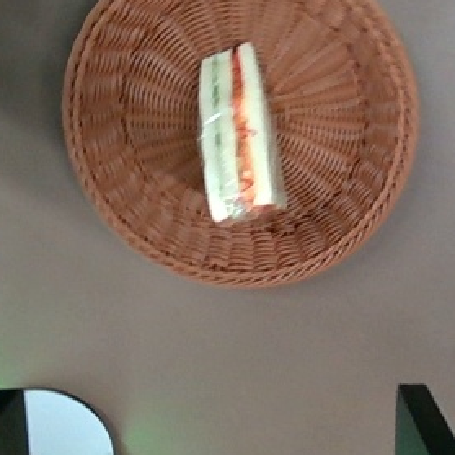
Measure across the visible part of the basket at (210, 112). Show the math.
Actual size ≈ 29.0 cm
Edges: (64, 112), (416, 112)
Apparent size = 416 - 64 = 352 px
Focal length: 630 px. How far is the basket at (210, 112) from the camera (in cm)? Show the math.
Distance from the camera = focal length * actual size / apparent size = 630 * 29.0 / 352 = 51.9 cm
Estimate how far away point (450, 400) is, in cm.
65.7
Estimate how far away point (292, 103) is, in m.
0.55
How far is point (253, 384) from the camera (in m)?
0.66
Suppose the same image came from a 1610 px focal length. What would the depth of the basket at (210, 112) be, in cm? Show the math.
Distance from the camera = focal length * actual size / apparent size = 1610 * 29.0 / 352 = 132.6 cm
